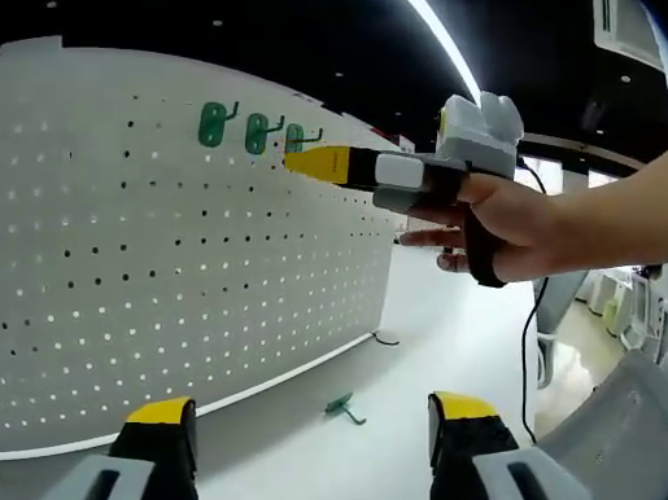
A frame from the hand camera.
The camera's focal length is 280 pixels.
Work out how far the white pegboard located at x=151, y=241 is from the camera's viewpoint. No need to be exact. 196 mm
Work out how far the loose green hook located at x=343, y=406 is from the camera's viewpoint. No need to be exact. 309 mm
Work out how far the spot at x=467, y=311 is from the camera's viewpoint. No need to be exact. 731 mm
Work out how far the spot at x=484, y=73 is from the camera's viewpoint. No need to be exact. 2509 mm
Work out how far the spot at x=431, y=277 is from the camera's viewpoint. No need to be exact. 1104 mm
